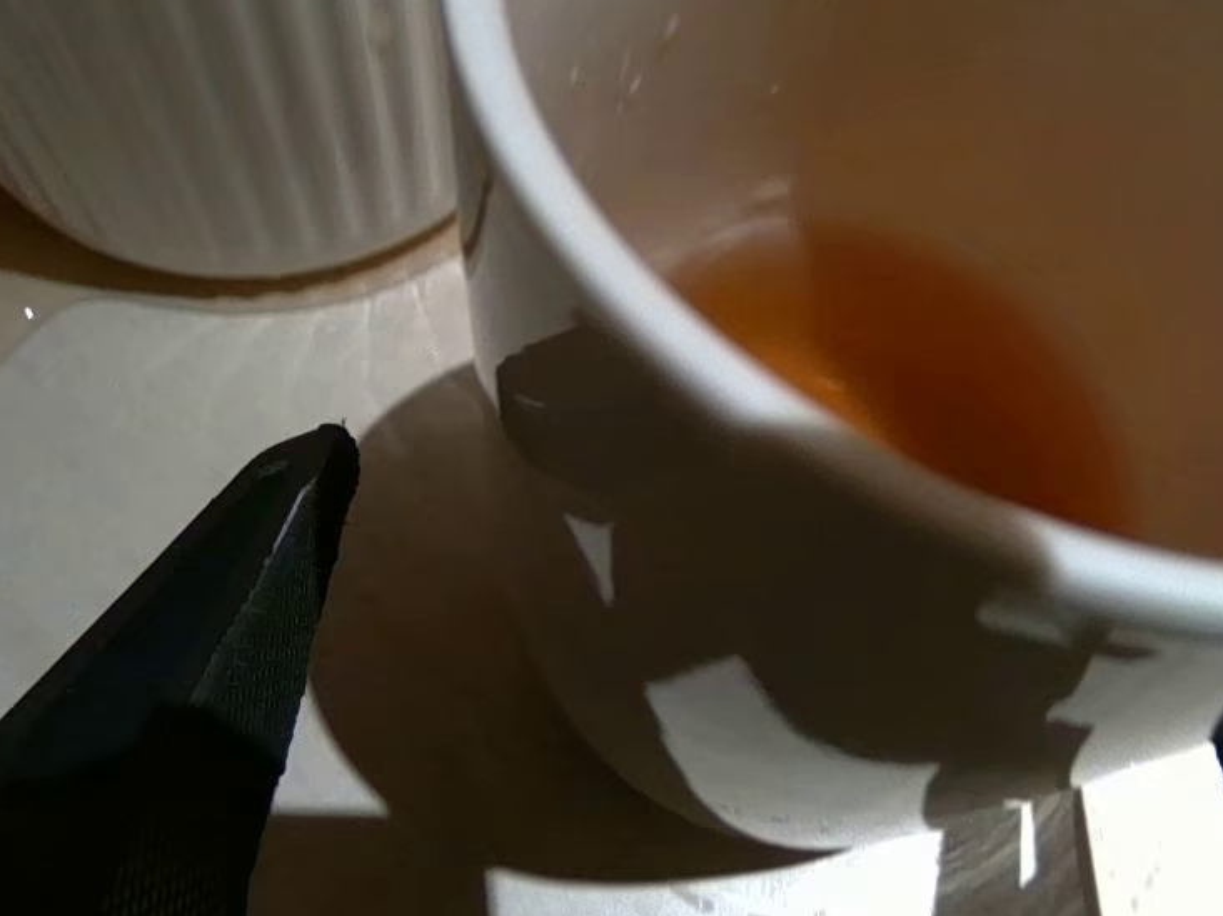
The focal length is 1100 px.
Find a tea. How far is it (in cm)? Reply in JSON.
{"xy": [888, 334], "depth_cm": 13.7}
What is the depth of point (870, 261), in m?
0.14
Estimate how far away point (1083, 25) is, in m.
0.10
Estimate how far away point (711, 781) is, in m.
0.11
